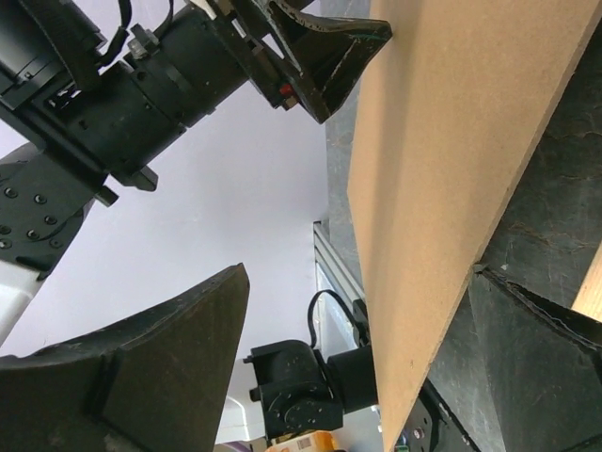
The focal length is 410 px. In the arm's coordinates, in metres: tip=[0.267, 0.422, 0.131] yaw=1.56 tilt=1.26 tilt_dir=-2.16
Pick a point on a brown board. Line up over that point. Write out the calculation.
Brown board: at (469, 72)
Going straight down, the gripper lands at: (589, 234)
Gap right in the picture ≈ -0.025 m
Gap up in the picture ≈ 0.070 m
Picture right, in the arm's axes = (cos(yaw), sin(yaw)) = (cos(1.56), sin(1.56)) = (0.011, 1.000)
Picture up, in the arm's axes = (-sin(yaw), cos(yaw)) = (-1.000, 0.011)
Move = gap right × picture right + gap up × picture up = -0.025 × (0.011, 1.000) + 0.070 × (-1.000, 0.011) = (-0.070, -0.024) m
Goal = tip + move = (0.267, 0.422) + (-0.070, -0.024) = (0.197, 0.398) m
Length of the move = √((-0.070)² + (-0.024)²) = 0.074 m
Lined up before the move (within 0.02 m)? 0.074 ≥ 0.02, so no
